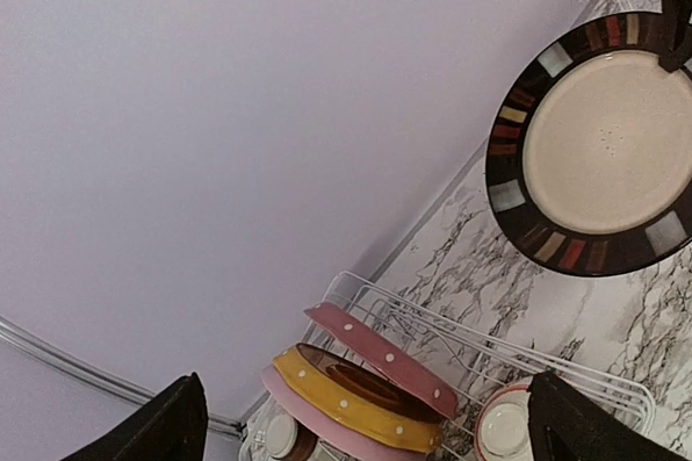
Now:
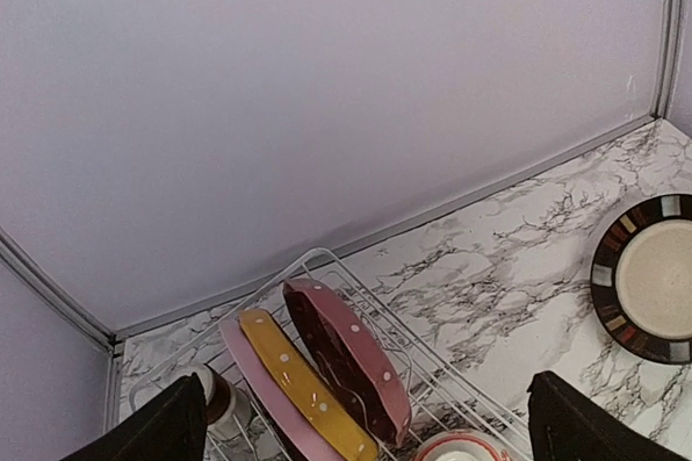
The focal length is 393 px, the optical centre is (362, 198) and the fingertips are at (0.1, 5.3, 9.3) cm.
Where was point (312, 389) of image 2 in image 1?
[333, 393]
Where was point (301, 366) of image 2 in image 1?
[318, 376]
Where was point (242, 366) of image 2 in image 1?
[278, 398]
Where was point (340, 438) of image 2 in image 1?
[375, 428]
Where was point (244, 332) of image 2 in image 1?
[276, 367]
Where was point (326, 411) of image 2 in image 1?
[349, 407]
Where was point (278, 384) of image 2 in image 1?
[305, 400]
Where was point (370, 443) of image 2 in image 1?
[411, 424]
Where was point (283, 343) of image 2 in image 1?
[303, 363]
